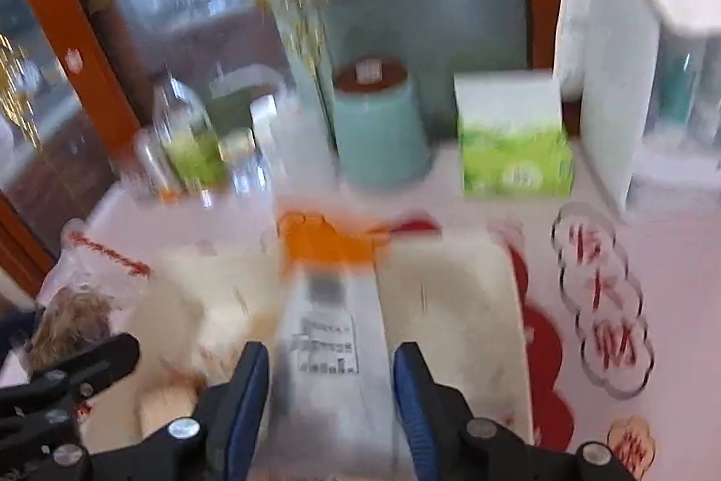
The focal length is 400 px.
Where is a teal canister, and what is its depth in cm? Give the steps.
Pixel: (380, 137)
Edge pixels: (336, 134), (419, 113)
Size in the image = √((419 - 336)² + (134 - 113)²) = 86 px
Actual size ≈ 9.8 cm
Distance = focal length × actual size / size in the image = 400 × 9.8 / 86 = 45.6 cm
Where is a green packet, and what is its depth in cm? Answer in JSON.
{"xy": [500, 163], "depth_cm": 38.8}
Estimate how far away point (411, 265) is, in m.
0.310
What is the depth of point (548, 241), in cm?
36.5
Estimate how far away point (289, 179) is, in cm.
51.3
